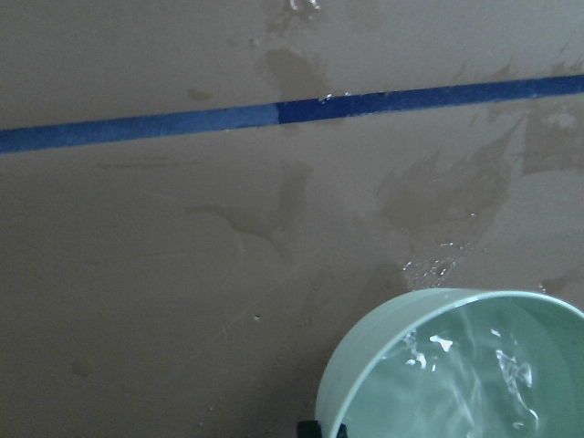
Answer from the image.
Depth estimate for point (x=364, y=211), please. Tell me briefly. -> Point (x=364, y=211) sits about 20.9 cm away.
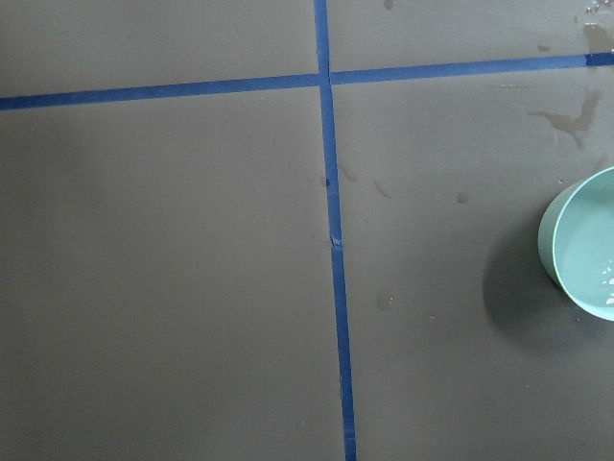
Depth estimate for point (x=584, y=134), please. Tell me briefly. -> Point (x=584, y=134) sits about 36.1 cm away.
